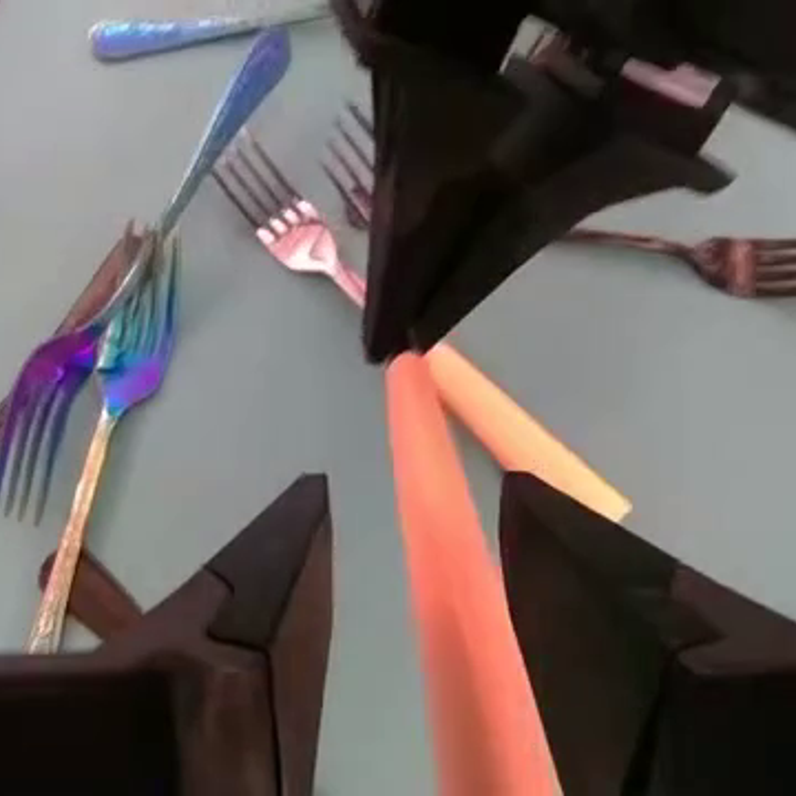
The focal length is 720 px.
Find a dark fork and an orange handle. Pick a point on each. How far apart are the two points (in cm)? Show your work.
Dark fork: at (750, 266), depth ≈ 27.6 cm
Orange handle: at (509, 432), depth ≈ 24.6 cm
Offset across the image ≈ 11.8 cm
Depth offset = 27.6 - 24.6 = 3.0 cm
Distance = √(offset across the image² + depth offset²) = √(11.8² + 3.0²) = 12.2 cm
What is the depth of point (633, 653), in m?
0.065
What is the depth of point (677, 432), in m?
0.258
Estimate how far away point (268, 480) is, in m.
0.254
